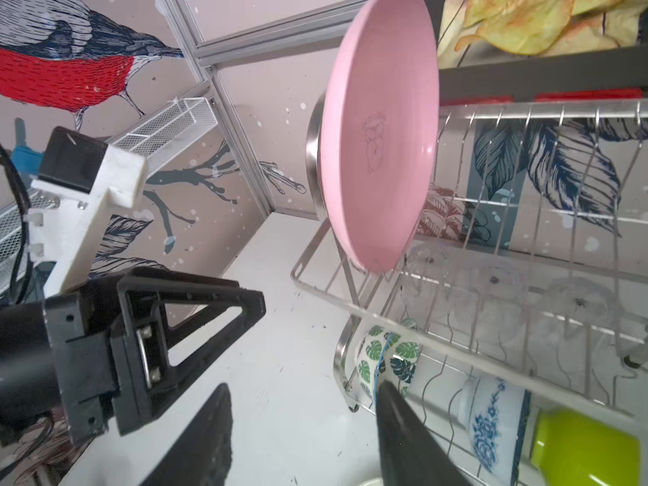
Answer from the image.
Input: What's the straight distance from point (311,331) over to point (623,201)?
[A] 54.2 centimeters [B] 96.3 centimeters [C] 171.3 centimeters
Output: A
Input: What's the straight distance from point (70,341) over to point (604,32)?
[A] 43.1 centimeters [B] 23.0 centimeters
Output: A
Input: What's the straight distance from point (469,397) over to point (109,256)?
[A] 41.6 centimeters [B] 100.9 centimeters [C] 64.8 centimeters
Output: C
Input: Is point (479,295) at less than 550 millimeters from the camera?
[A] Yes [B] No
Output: A
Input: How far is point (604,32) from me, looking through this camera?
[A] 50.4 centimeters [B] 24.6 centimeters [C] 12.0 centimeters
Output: B
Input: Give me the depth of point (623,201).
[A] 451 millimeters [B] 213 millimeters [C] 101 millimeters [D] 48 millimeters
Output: A
